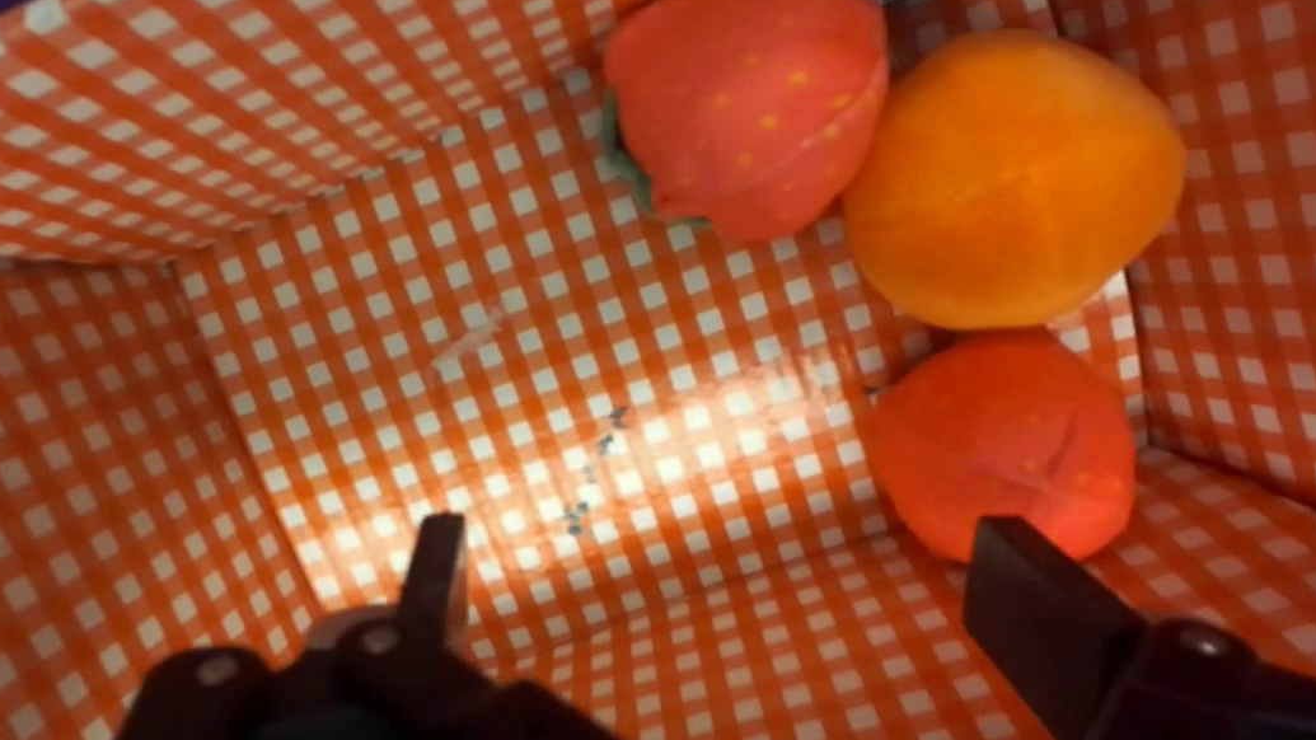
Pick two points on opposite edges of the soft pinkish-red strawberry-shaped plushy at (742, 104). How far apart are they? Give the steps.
Physical span: about 5.2 cm
Edges: (614, 112), (886, 96)
Span in pixels = sqrt((886 - 614)^2 + (112 - 96)^2) = 272 px
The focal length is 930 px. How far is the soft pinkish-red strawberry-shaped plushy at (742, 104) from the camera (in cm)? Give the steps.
Distance = focal length * physical span / span in pixels = 930 * 5.2 / 272 = 17.8 cm
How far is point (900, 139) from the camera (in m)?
0.182
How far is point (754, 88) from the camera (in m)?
0.172
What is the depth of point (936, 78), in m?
0.180
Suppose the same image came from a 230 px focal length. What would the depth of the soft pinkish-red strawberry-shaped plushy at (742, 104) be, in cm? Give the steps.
Distance = focal length * physical span / span in pixels = 230 * 5.2 / 272 = 4.4 cm
